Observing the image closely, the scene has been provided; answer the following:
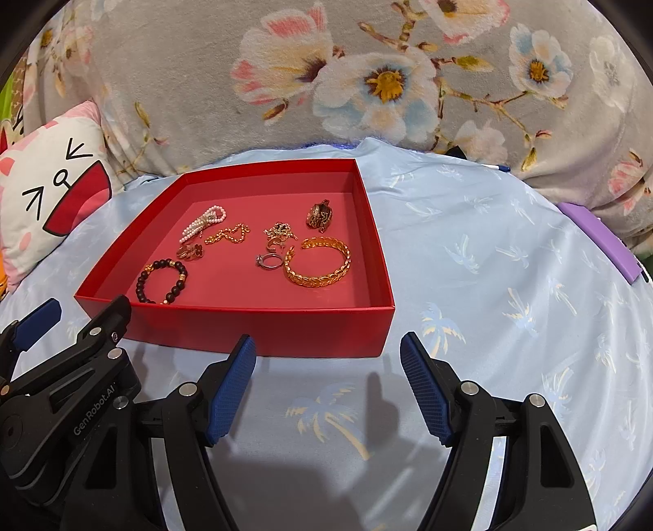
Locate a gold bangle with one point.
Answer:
(318, 262)

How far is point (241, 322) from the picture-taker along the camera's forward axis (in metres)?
0.127

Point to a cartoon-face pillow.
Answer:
(45, 184)

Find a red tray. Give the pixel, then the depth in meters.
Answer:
(261, 331), 0.133 meters

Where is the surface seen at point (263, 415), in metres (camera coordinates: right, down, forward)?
(-0.036, 0.079, 0.123)

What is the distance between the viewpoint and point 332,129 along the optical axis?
40.4 centimetres

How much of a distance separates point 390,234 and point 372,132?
26.4cm

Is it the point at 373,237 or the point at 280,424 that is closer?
the point at 280,424

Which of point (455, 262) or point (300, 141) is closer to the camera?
point (455, 262)

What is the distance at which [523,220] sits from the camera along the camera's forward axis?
0.927ft

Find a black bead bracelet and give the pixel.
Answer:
(162, 280)

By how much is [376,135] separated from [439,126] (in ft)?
0.405

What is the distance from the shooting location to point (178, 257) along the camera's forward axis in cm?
23.0

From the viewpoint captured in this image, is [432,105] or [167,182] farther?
[167,182]

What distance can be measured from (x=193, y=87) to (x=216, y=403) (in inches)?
19.64

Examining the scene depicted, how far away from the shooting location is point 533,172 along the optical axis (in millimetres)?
357

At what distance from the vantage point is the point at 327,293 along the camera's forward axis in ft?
0.643

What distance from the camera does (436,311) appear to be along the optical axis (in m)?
0.179

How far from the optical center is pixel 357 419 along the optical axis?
0.122 m

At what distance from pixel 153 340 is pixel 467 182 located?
0.416m

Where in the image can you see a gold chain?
[229, 236]

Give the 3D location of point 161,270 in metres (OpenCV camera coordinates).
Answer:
(-0.170, -0.005, 0.218)

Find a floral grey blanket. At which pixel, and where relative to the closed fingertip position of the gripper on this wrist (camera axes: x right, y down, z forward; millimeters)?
[367,82], offset (64, -352, 195)
